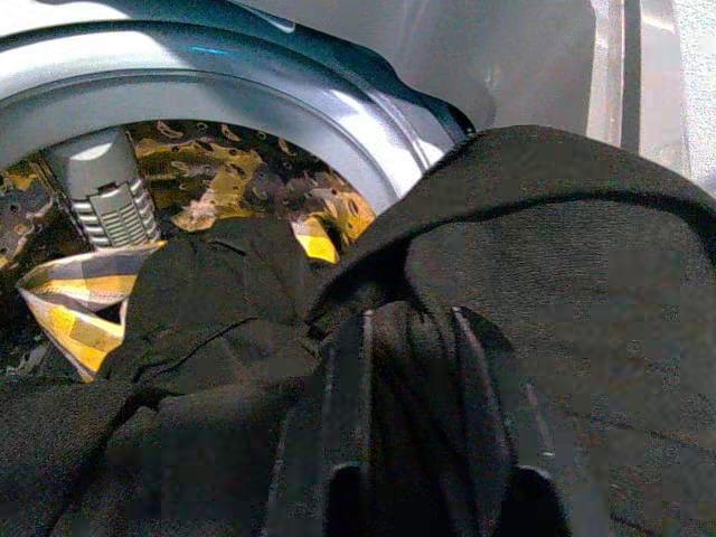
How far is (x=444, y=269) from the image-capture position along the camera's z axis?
11.7cm

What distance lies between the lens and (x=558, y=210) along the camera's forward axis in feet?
0.39

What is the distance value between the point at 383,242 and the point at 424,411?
0.05 m

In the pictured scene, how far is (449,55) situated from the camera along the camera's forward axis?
0.24 m

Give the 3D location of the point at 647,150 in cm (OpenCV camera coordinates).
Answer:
(10.1, -3.9, 15.6)

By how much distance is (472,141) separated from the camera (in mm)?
150

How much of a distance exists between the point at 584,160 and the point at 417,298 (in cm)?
6.1

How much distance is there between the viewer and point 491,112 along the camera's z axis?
236 millimetres

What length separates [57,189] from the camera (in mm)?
417

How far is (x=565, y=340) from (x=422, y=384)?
3.5 centimetres

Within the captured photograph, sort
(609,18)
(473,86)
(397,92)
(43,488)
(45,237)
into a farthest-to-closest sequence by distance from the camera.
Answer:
(45,237) > (397,92) > (473,86) > (609,18) > (43,488)

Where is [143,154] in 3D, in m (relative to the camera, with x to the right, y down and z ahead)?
(-0.221, -0.110, 0.461)

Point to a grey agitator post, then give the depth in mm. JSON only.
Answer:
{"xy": [106, 201], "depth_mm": 439}

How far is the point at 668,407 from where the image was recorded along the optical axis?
0.294 ft

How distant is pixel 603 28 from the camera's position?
18.7 cm

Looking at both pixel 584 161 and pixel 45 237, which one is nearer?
pixel 584 161

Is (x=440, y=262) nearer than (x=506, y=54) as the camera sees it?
Yes

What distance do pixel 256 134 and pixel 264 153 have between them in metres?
0.03
